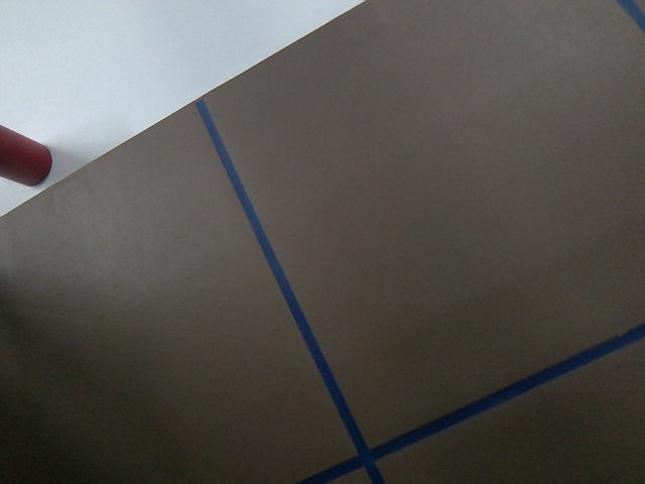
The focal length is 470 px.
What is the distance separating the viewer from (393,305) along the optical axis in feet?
1.378

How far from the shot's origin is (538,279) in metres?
0.396

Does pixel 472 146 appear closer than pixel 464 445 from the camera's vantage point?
No

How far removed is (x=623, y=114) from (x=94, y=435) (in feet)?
1.887

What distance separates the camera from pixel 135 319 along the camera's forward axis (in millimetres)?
475

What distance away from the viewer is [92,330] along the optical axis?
483 mm

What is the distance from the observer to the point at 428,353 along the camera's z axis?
0.406 m

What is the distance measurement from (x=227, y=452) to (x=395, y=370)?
0.173 meters

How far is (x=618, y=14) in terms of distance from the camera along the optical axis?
0.419 metres

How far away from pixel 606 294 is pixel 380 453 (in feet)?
0.752

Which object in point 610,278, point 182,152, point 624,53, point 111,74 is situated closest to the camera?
point 610,278

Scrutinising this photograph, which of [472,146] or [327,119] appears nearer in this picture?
[472,146]

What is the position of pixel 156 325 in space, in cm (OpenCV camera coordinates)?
(-16.6, 8.0, 46.8)

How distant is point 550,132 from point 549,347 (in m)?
0.187

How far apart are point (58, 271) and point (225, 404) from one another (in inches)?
9.32

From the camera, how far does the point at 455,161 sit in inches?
16.90

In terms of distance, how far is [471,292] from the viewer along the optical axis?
0.406 metres

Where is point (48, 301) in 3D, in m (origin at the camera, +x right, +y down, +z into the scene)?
(-0.293, 0.061, 0.501)

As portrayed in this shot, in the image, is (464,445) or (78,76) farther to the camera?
(78,76)

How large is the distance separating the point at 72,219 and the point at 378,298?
0.345 meters

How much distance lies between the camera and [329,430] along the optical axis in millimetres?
414

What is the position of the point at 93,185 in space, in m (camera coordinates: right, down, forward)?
(-0.252, -0.065, 0.514)

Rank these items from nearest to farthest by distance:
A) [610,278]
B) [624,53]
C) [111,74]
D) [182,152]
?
1. [610,278]
2. [624,53]
3. [182,152]
4. [111,74]
